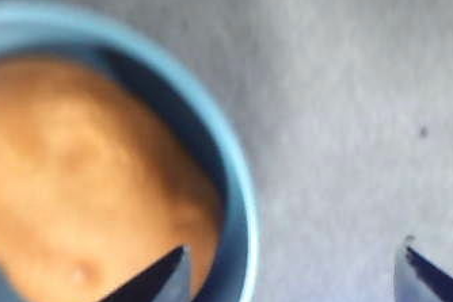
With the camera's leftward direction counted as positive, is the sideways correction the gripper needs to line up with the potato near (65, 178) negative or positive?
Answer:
positive
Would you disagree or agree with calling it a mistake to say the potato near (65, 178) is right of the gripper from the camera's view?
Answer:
agree
